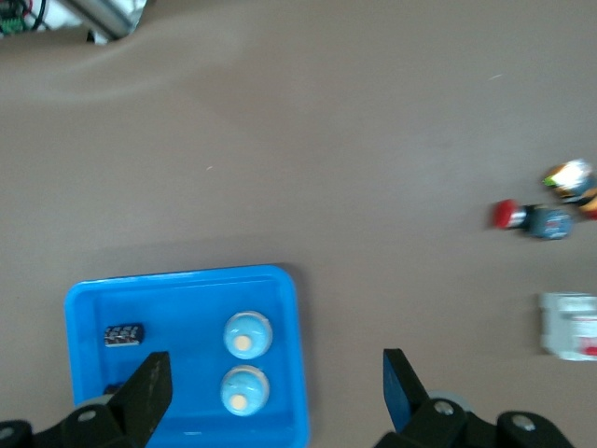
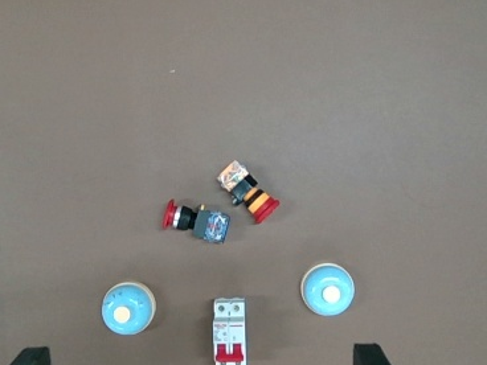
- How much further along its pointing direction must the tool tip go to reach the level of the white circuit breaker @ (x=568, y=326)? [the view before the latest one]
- about 0.247 m
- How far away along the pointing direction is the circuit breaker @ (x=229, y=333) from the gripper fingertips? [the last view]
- about 0.390 m
